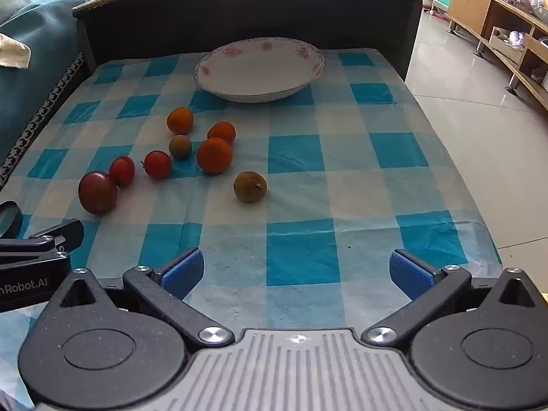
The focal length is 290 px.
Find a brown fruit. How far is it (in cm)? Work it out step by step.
Location: (250, 186)
Edge pixels: (233, 187), (266, 187)
Span in the image = 266 - 233 = 33 px
Actual span ≈ 2.9 cm
Distance from the camera = focal length × actual span / span in the image = 290 × 2.9 / 33 = 25.5 cm
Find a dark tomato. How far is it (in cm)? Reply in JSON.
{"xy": [97, 192], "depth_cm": 21.5}
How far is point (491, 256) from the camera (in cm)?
20.8
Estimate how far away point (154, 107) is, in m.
0.35
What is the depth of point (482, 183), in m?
0.64
